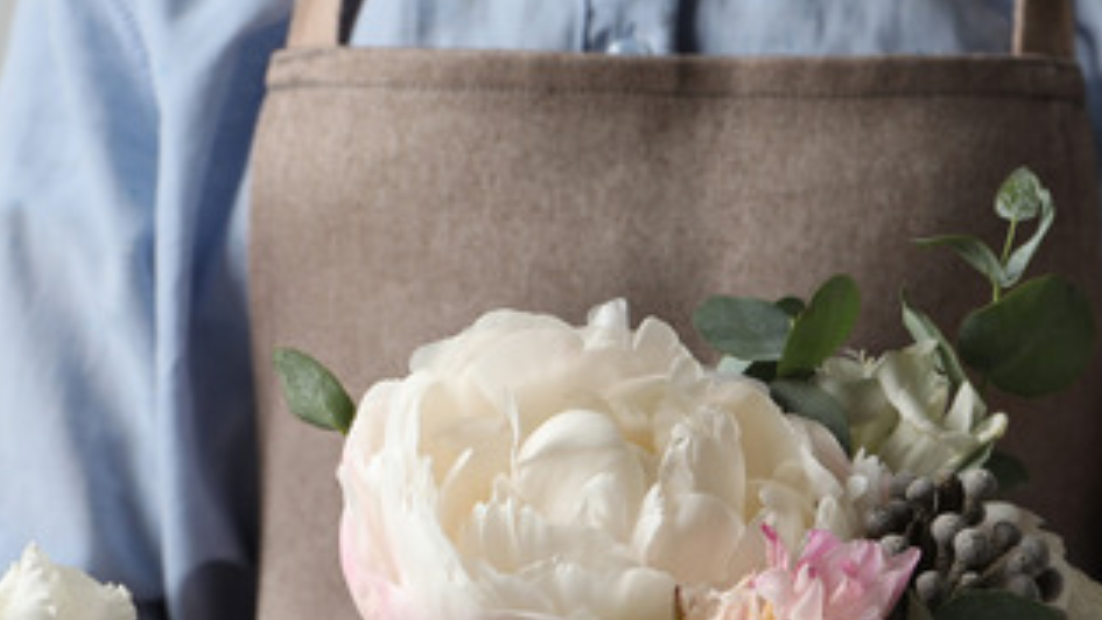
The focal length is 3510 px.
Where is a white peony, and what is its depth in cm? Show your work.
Position in the image: (561, 502)
Opposite edges: (348, 572), (820, 429)
Apparent size = √((820 − 348)² + (572 − 429)²) = 493 px
Real size ≈ 11.0 cm
Depth = focal length × real size ÷ apparent size = 3510 × 11.0 ÷ 493 = 78.3 cm
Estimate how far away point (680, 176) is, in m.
1.167
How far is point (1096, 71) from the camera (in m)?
1.198
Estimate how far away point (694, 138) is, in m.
1.168
